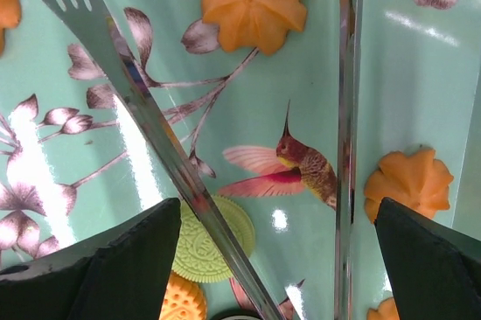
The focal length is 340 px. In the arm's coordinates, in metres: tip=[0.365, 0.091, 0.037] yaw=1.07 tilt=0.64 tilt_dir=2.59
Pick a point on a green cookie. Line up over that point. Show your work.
Green cookie: pixel (207, 240)
Spot straight below the gripper: (274, 195)
Offset right in the picture ≈ -0.031 m
Offset up in the picture ≈ -0.020 m
Picture right, in the arm's axes = (cos(yaw), sin(yaw)) = (cos(1.07), sin(1.07)) = (0.480, 0.877)
Picture up, in the arm's axes = (-sin(yaw), cos(yaw)) = (-0.877, 0.480)
Move = offset right × picture right + offset up × picture up = -0.031 × (0.480, 0.877) + (-0.020) × (-0.877, 0.480) = (0.003, -0.037) m
New position = tip + move = (0.365, 0.091) + (0.003, -0.037) = (0.368, 0.054) m
Length of the move = √(0.003² + (-0.037)²) = 0.037 m
Lined up already (within 0.02 m)? 0.037 ≥ 0.02, so no
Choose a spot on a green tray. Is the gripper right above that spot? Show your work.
Green tray: pixel (407, 62)
Spot straight below the gripper: (274, 195)
Offset right in the picture ≈ 0.058 m
Offset up in the picture ≈ 0.060 m
Picture right, in the arm's axes = (cos(yaw), sin(yaw)) = (cos(1.07), sin(1.07)) = (0.480, 0.877)
Picture up, in the arm's axes = (-sin(yaw), cos(yaw)) = (-0.877, 0.480)
Move = offset right × picture right + offset up × picture up = 0.058 × (0.480, 0.877) + 0.060 × (-0.877, 0.480) = (-0.025, 0.080) m
New position = tip + move = (0.365, 0.091) + (-0.025, 0.080) = (0.340, 0.171) m
Length of the move = √((-0.025)² + 0.080²) = 0.084 m
Lined up (within 0.02 m)? 0.084 ≥ 0.02, so no
